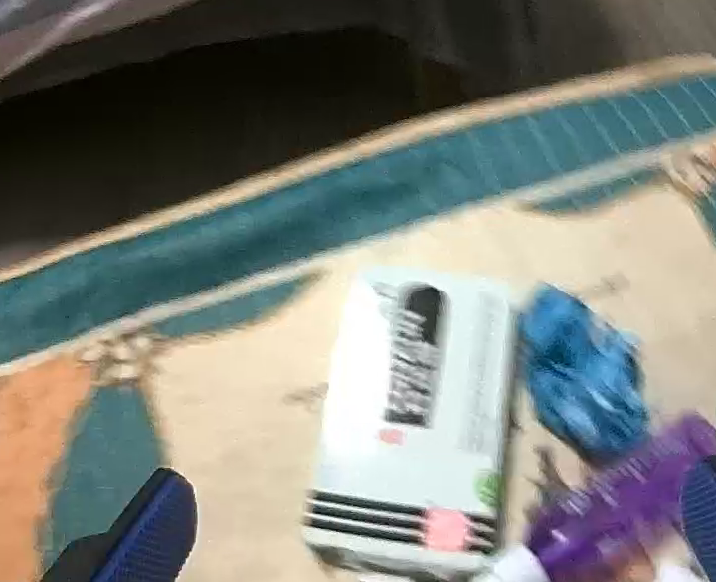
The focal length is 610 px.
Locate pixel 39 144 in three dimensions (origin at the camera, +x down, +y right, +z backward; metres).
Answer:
(-0.190, -0.426, -0.717)

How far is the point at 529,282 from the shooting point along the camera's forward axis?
28.4 centimetres

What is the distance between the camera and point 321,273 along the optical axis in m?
0.298

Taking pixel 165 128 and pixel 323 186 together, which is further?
pixel 165 128

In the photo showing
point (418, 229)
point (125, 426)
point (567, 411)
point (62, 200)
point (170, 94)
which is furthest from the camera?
point (170, 94)

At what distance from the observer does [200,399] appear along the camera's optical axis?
0.891 feet

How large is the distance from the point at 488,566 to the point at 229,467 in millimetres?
117

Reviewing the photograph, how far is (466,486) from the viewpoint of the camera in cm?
22.1

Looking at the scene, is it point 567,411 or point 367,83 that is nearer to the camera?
point 567,411

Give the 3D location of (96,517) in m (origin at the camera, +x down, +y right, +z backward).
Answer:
(0.100, -0.121, -0.246)

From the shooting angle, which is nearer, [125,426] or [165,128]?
[125,426]

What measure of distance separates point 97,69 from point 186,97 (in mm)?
177

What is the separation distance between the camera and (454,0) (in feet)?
1.584

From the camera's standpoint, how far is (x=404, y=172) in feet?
1.049

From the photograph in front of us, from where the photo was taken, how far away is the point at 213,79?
2.406 feet

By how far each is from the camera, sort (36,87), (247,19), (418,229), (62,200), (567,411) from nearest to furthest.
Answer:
(567,411)
(418,229)
(247,19)
(36,87)
(62,200)

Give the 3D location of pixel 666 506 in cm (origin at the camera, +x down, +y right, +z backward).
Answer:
(8.3, 11.5, -20.1)

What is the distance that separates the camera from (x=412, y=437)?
0.233 m

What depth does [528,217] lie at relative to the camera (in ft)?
0.994

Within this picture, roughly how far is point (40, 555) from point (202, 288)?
15.4 centimetres

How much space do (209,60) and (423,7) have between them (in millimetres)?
380

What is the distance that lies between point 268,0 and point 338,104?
0.207 metres

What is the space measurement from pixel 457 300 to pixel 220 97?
0.557 m
